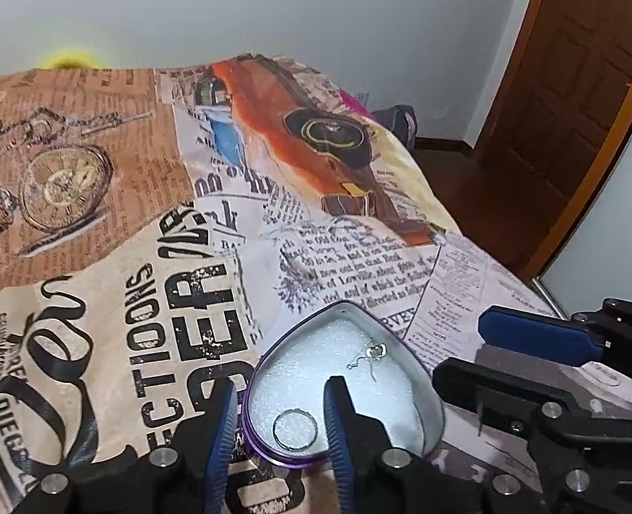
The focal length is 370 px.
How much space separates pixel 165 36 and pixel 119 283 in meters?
1.180

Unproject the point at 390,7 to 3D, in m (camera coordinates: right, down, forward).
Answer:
(0.337, -1.062, 1.278)

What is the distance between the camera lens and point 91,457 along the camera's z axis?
13.3 cm

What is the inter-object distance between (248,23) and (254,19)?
2.6cm

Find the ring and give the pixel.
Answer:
(294, 428)

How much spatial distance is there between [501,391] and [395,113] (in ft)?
5.065

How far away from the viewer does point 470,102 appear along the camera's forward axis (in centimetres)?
186.5

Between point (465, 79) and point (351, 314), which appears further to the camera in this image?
point (465, 79)

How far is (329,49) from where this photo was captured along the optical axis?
1.337 m

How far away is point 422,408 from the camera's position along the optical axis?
17.3 cm

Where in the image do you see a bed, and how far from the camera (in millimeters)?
[54, 365], 182 millimeters

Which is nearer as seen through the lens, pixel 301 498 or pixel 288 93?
pixel 301 498

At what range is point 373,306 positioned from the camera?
0.823ft

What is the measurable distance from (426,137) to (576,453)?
2.085 metres

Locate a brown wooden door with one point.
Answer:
(580, 60)

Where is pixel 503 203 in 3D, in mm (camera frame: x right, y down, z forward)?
(1043, -317, 1852)

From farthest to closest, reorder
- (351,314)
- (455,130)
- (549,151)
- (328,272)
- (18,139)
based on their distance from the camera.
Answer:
(455,130), (549,151), (18,139), (328,272), (351,314)

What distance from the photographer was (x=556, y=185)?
1.542 m

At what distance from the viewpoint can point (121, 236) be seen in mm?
339

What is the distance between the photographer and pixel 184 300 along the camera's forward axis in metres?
0.208
